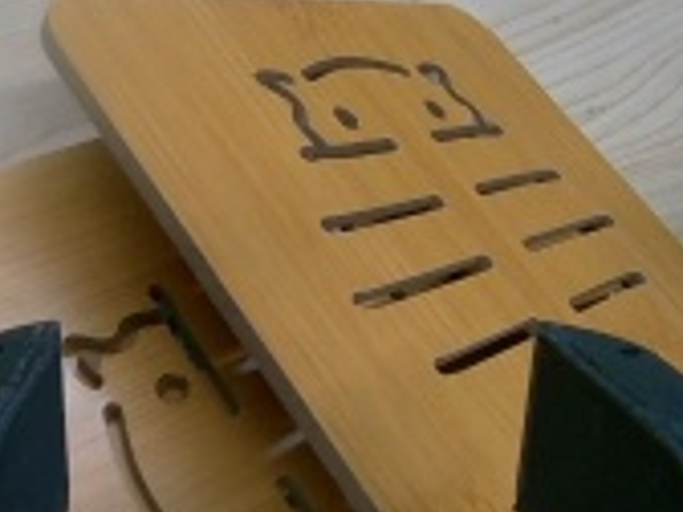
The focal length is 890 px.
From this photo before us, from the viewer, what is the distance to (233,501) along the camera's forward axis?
14.2 centimetres

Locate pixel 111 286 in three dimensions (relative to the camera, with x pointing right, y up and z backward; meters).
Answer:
(-0.042, -0.005, -0.156)

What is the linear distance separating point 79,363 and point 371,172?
65mm

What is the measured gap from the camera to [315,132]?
169mm

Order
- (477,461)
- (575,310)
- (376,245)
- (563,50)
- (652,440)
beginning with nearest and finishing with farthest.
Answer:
(652,440) → (477,461) → (376,245) → (575,310) → (563,50)

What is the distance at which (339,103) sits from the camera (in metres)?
0.180

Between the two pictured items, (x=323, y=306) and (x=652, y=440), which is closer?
(x=652, y=440)

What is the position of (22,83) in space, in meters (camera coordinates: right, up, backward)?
(-0.068, 0.037, -0.183)

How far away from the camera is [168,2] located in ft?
0.555

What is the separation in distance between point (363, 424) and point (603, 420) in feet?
0.156

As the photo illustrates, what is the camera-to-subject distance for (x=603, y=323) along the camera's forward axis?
185 mm

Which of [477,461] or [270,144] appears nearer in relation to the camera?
[477,461]

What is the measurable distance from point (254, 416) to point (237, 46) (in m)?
0.071

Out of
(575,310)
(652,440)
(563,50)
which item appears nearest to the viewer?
(652,440)

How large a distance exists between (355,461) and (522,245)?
0.077m

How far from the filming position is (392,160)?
6.97 inches

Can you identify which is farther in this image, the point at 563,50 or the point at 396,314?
the point at 563,50

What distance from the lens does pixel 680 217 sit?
0.788 feet

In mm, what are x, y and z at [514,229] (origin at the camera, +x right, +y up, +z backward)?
(34, 5, -186)

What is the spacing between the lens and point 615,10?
0.286m

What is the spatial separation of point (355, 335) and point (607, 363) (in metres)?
0.054

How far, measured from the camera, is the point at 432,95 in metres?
0.204

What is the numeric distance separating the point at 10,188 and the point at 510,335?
9.6cm
